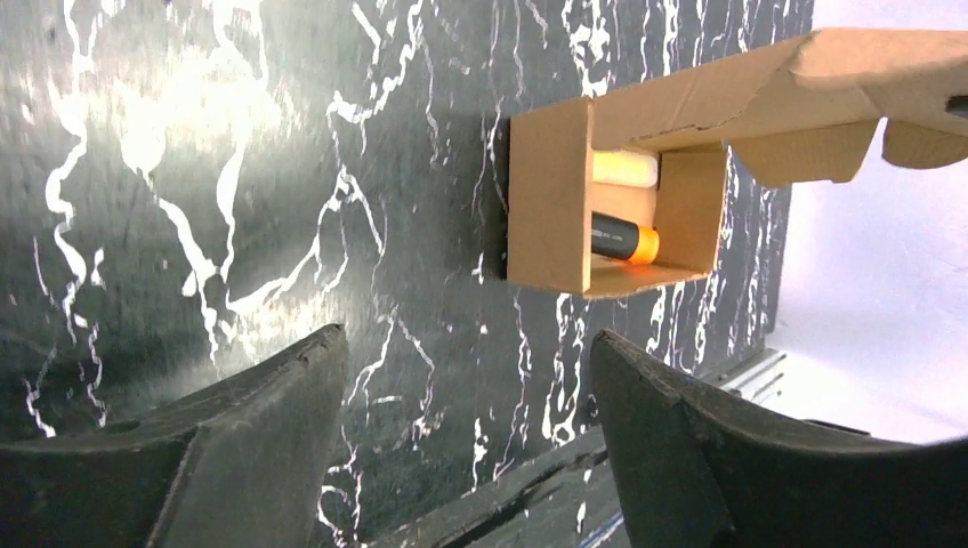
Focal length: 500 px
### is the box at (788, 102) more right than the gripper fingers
yes

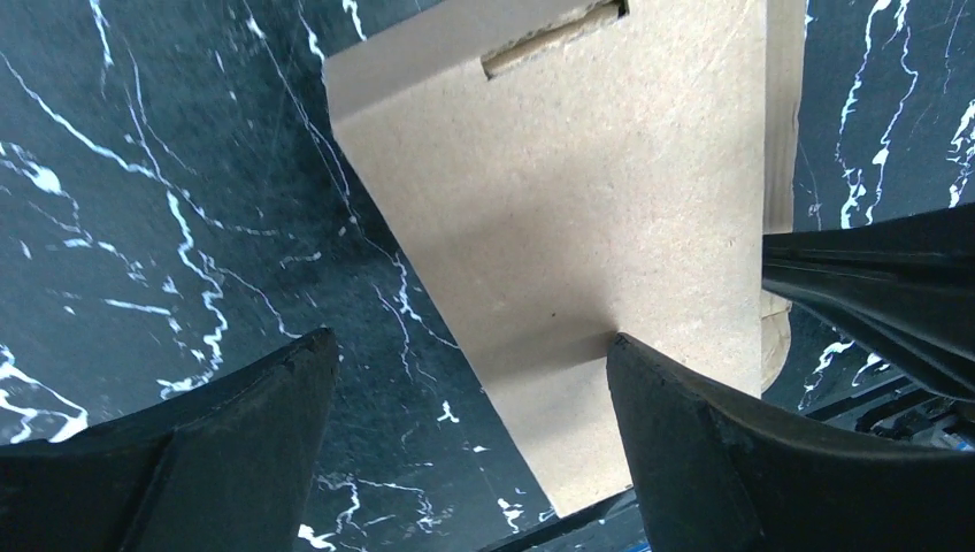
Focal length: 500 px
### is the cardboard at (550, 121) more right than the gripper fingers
yes

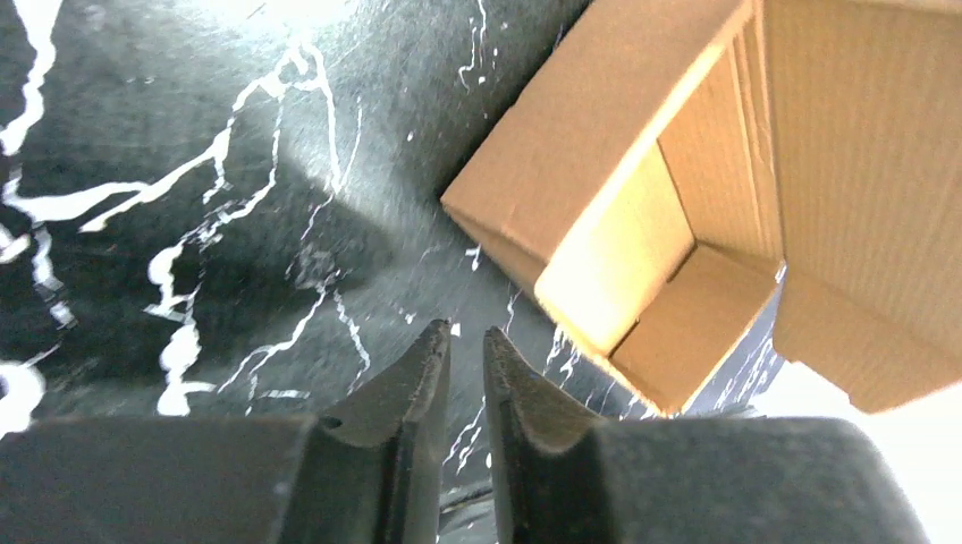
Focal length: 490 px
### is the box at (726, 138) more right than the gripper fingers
yes

